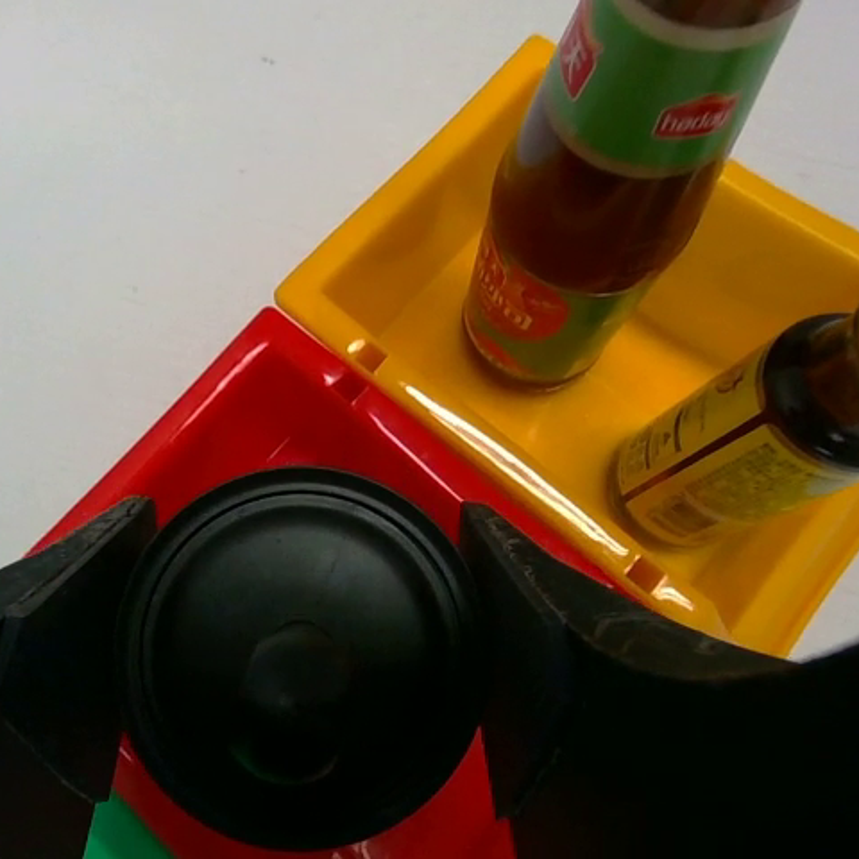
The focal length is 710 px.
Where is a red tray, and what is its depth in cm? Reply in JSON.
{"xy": [280, 401], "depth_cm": 20.0}
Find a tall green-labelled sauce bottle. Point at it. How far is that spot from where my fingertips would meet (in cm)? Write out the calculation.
Where the fingertips would meet: at (306, 515), depth ~ 14.9 cm
Tall green-labelled sauce bottle: at (650, 88), depth ~ 12.6 cm
Forward = object depth - fingertip depth = 12.6 - 14.9 = -2.3 cm
Right of the fingertips ~ 6.3 cm
Down from the fingertips ~ -8.0 cm
Distance = sqrt(forward**2 + right**2 + down**2) = sqrt((-2.3)**2 + 6.3**2 + (-8.0)**2) = 10.4 cm
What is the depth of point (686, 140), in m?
0.14
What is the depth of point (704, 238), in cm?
21.7
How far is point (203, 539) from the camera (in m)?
0.11
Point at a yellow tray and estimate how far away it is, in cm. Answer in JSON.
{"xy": [765, 263], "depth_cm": 20.9}
